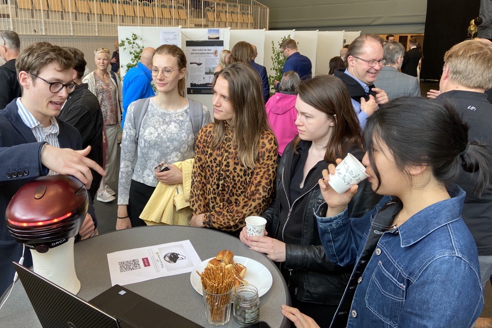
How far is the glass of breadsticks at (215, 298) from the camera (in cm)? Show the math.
Opposite edges: (216, 264), (223, 325)
Actual span ≈ 17.7 cm
Apparent span = √((223 − 216)² + (325 − 264)²) = 61 px
Focal length ≈ 370 px
Distance from the camera = focal length × actual span ÷ apparent span = 370 × 17.7 ÷ 61 = 107.4 cm
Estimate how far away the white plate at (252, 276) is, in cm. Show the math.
Opposite edges: (189, 275), (272, 277)
Actual span ≈ 29.2 cm
Apparent span = √((272 − 189)² + (277 − 275)²) = 83 px
Distance from the camera = focal length × actual span ÷ apparent span = 370 × 29.2 ÷ 83 = 130.2 cm
